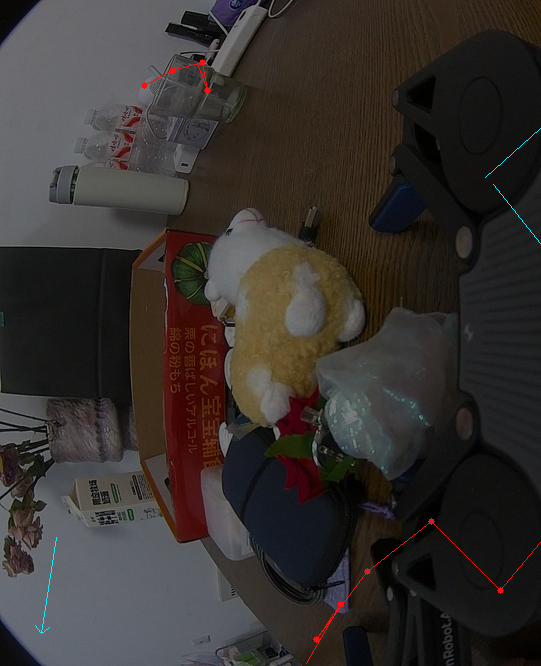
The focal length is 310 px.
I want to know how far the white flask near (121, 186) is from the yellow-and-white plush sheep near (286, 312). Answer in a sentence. I get 0.411 meters.
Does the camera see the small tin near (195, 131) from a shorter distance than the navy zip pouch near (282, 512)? No.
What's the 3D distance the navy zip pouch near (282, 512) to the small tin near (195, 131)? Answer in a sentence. It's about 0.467 meters.
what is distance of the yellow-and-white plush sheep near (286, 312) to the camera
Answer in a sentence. Its depth is about 0.134 meters.
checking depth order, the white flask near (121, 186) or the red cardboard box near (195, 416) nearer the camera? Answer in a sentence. The red cardboard box sits closer.
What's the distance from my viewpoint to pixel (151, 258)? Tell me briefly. 0.354 meters, roughly.
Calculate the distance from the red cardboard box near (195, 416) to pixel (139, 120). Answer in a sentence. It comes to 0.542 meters.
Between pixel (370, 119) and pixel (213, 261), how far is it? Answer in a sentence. They're about 0.136 meters apart.
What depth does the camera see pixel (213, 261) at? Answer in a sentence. The camera is 0.188 meters from pixel (213, 261).
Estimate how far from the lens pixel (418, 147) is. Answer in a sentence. That's 0.075 meters.
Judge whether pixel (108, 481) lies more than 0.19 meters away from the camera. Yes.
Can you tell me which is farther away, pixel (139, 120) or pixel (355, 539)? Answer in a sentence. Pixel (139, 120) is the more distant one.
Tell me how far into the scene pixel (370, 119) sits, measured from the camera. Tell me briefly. Close to 0.157 meters.
